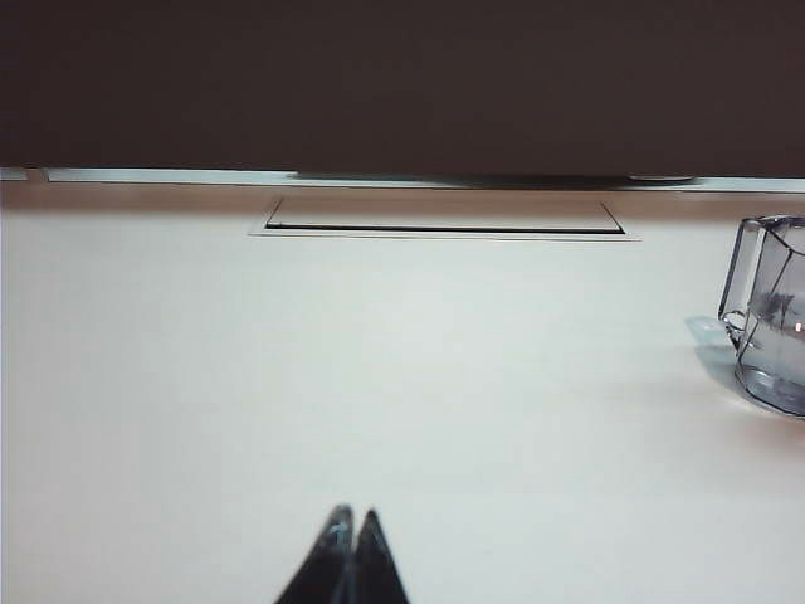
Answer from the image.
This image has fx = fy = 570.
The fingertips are 16 centimetres off the tabletop.
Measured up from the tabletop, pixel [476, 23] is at 19 centimetres.
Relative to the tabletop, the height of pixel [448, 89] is 12 centimetres.
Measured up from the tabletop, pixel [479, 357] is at 0 centimetres.
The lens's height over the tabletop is 24 centimetres.
